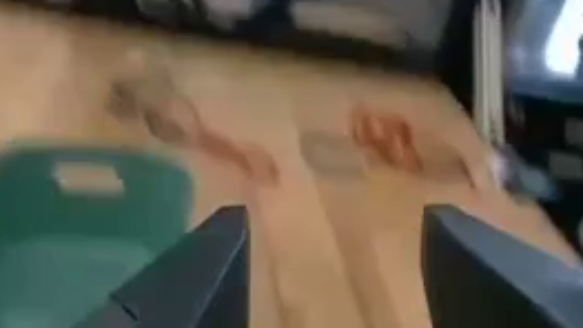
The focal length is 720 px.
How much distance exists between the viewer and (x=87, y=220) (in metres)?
0.382

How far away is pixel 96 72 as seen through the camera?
58.6 cm

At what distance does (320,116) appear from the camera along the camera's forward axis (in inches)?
24.76

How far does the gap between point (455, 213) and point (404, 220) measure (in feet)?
1.345

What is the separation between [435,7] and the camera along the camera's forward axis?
2.444 feet

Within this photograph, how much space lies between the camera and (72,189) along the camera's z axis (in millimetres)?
373

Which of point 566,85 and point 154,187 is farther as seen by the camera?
point 566,85

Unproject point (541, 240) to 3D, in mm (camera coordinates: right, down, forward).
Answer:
(183, 55, 536)

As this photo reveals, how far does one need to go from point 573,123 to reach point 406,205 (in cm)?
36.6

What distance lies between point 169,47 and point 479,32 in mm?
317

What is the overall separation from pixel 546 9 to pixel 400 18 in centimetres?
16.1

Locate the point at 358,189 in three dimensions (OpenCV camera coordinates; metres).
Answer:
(0.048, 0.018, 0.530)

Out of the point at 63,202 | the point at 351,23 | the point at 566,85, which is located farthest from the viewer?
the point at 566,85

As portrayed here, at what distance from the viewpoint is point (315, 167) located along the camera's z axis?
1.784ft

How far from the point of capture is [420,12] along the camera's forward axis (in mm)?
746

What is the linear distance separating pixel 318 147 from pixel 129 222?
221 mm

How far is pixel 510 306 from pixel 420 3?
69.7 centimetres

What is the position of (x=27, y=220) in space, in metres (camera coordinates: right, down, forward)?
(-0.137, 0.029, 0.370)

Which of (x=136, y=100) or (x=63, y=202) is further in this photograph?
(x=136, y=100)

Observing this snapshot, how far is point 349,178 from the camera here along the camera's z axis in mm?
543

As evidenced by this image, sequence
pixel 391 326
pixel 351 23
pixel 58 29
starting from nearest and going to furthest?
pixel 391 326, pixel 58 29, pixel 351 23

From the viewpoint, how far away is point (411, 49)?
0.764m
